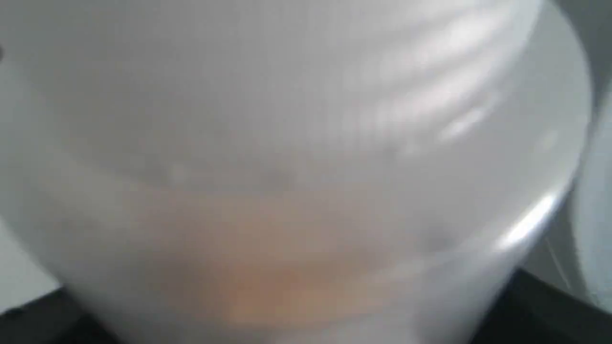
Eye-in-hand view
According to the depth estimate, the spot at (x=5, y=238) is 22.0 cm from the camera.
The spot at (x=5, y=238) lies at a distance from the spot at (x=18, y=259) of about 1.3 cm.
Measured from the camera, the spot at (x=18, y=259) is 22.2 cm away.
